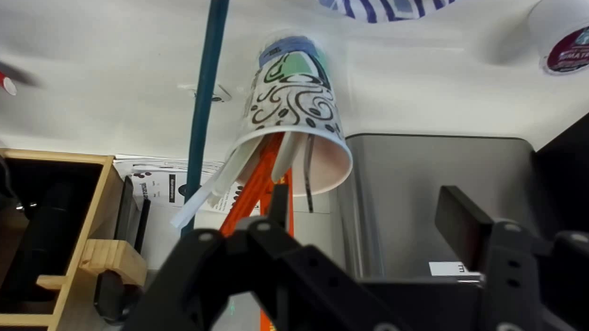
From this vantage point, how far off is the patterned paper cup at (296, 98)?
Approximately 23 cm
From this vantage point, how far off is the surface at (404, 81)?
Approximately 32 cm
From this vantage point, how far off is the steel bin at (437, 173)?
Approximately 37 cm
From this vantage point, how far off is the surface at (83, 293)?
Approximately 37 cm
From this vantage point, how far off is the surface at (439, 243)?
Approximately 32 cm
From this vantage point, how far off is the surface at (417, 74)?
Approximately 32 cm
